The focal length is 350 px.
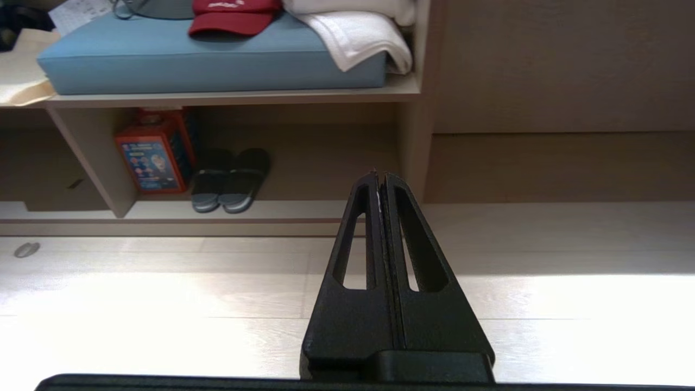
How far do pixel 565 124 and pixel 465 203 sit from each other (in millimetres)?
591

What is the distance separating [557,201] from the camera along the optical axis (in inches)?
42.24

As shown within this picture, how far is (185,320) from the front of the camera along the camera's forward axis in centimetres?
82.1

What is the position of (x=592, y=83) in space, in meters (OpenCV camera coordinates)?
(0.845, -0.397, 1.220)

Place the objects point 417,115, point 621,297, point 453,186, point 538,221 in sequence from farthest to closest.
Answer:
1. point 453,186
2. point 538,221
3. point 621,297
4. point 417,115

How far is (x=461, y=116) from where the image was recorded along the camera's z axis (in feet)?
4.321

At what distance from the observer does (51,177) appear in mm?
1117

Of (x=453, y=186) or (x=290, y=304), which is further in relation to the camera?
(x=453, y=186)

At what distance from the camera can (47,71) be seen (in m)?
0.721

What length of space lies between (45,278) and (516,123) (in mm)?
1564

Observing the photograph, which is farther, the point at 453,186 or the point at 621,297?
the point at 453,186

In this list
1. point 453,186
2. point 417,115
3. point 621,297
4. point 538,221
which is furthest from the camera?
point 453,186

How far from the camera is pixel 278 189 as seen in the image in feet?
3.449

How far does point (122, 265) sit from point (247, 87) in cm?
61.1

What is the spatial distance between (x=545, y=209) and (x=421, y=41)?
67.2cm

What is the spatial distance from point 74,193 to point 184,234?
0.387 meters

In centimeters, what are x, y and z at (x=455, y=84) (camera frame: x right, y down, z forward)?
(37.5, -39.6, 124.2)

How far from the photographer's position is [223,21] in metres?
0.710

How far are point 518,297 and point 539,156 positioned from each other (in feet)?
2.017

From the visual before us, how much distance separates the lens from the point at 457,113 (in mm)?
1308

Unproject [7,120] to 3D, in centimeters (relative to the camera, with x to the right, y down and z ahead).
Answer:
(-130.1, -29.0, 132.9)

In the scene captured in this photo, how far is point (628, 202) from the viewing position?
1056mm

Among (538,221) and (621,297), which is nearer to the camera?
(621,297)
